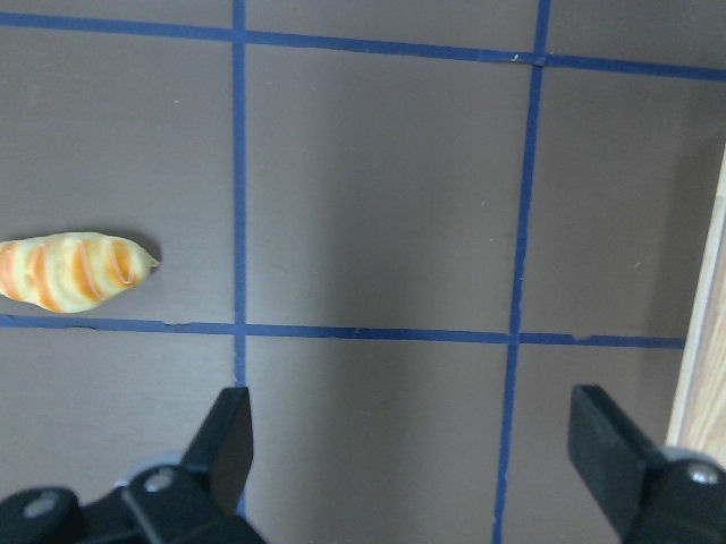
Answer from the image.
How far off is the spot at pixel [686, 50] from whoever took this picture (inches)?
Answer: 17.4 in
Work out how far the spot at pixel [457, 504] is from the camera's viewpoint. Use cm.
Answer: 49.6 cm
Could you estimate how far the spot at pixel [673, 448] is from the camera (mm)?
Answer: 483 mm
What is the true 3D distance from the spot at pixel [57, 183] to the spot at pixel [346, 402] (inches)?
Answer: 11.9 in
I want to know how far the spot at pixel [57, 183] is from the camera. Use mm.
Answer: 427 mm
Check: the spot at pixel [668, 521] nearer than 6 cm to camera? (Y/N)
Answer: N
